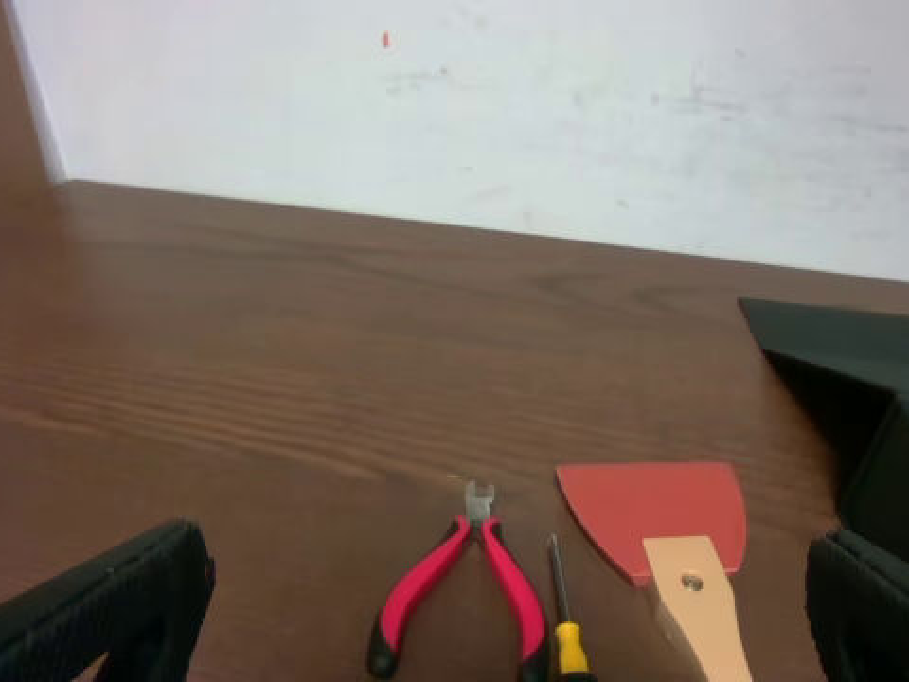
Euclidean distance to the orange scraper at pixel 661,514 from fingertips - 0.231 m.
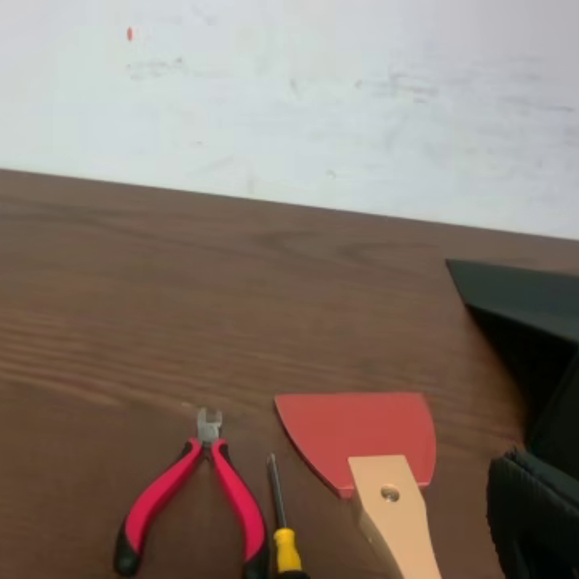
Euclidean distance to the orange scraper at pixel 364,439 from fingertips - 0.229 m.
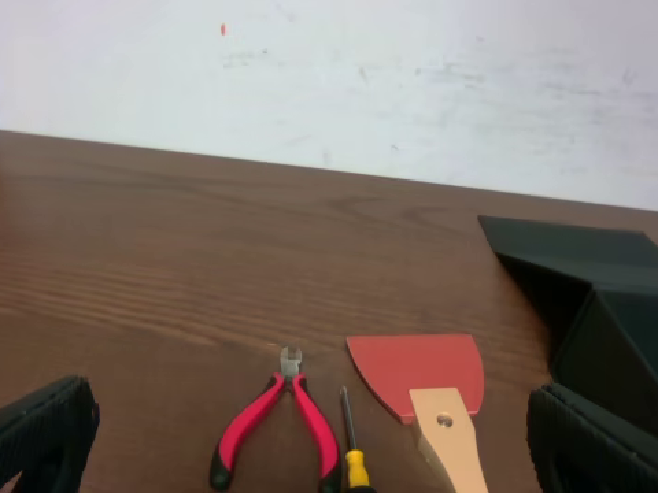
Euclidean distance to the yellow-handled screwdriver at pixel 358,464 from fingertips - 0.178 m.
